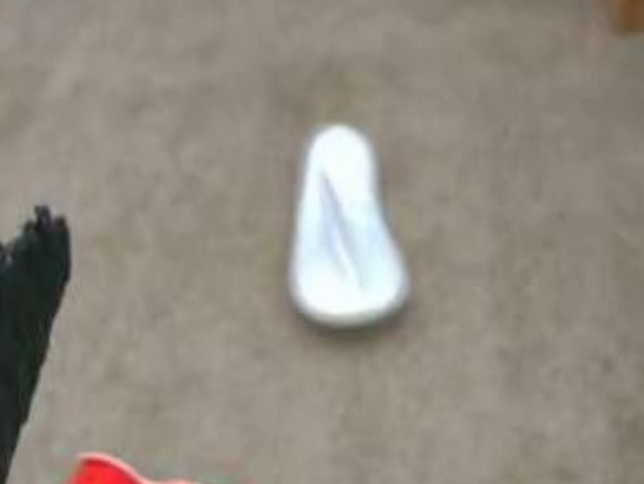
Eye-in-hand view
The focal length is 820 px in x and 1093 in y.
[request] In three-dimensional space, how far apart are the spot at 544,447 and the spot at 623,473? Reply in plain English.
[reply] About 6.0 cm, straight-line.
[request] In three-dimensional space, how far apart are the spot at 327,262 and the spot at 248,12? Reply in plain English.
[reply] About 56.6 cm, straight-line.
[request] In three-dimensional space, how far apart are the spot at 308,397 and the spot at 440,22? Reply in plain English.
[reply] About 63.2 cm, straight-line.
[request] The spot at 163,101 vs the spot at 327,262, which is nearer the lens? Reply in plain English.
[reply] The nearer one is the spot at 327,262.
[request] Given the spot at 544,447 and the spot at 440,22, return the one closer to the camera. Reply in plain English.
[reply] The spot at 544,447 is in front.
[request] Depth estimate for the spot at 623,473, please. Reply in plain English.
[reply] Close to 61.9 cm.
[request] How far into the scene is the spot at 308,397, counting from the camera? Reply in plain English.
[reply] It's roughly 69.5 cm from the lens.
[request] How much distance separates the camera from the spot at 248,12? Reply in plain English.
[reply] Approximately 125.2 cm.
